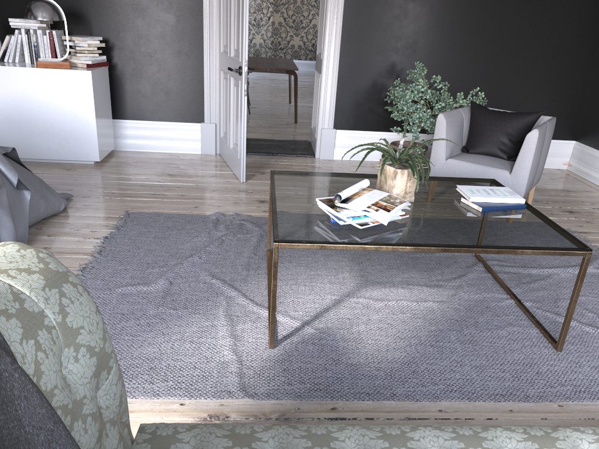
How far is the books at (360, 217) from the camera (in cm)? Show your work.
Opposite edges: (320, 207), (404, 213)
Real size ≈ 40.7 cm
Size in pixels = sqrt((404 - 320)^2 + (213 - 207)^2) = 84 px
Focal length ≈ 520 px
Depth = focal length * real size / size in pixels = 520 * 40.7 / 84 = 252.0 cm
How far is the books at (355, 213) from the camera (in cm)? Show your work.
Opposite edges: (316, 203), (403, 215)
Real size ≈ 42.3 cm
Size in pixels = sqrt((403 - 316)^2 + (215 - 203)^2) = 88 px
Depth = focal length * real size / size in pixels = 520 * 42.3 / 88 = 250.0 cm
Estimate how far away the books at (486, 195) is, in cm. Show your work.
Opposite edges: (460, 193), (520, 195)
Real size ≈ 33.5 cm
Size in pixels = sqrt((520 - 460)^2 + (195 - 193)^2) = 60 px
Depth = focal length * real size / size in pixels = 520 * 33.5 / 60 = 290.3 cm
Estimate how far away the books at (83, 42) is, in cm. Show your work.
Opposite edges: (71, 43), (100, 42)
Real size ≈ 28.5 cm
Size in pixels = sqrt((100 - 71)^2 + (43 - 42)^2) = 29 px
Depth = focal length * real size / size in pixels = 520 * 28.5 / 29 = 511.0 cm
